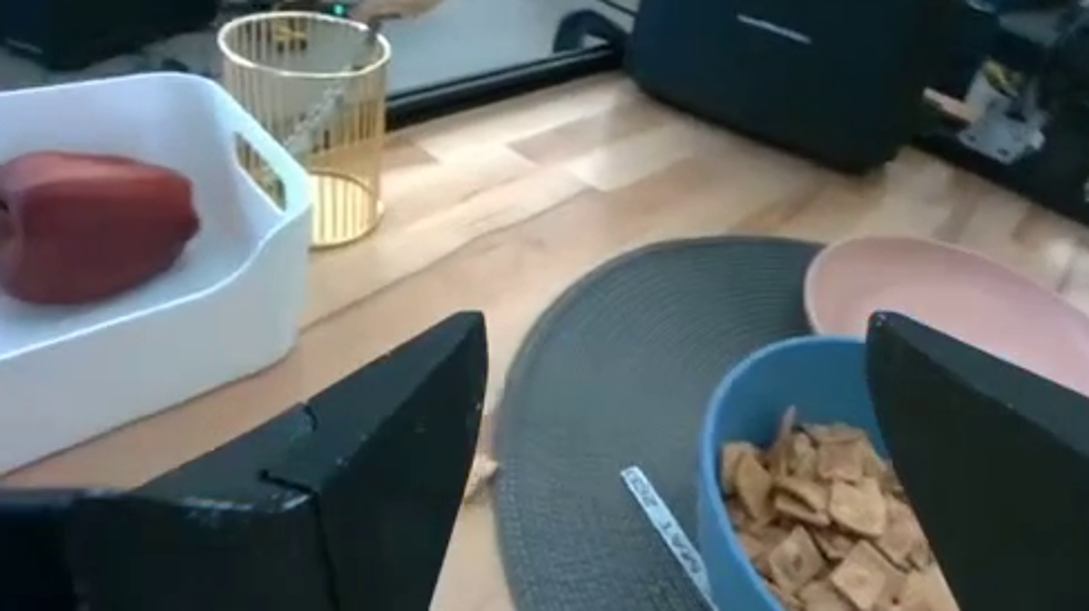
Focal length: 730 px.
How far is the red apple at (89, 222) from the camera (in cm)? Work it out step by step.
Actual span ≈ 6.2 cm
Edge pixels: (89, 154), (89, 302)
Span in pixels = 302 − 154 = 148 px
Distance = focal length × actual span / span in pixels = 730 × 6.2 / 148 = 30.6 cm
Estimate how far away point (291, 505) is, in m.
0.056
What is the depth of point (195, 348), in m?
0.277
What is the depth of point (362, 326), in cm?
34.7
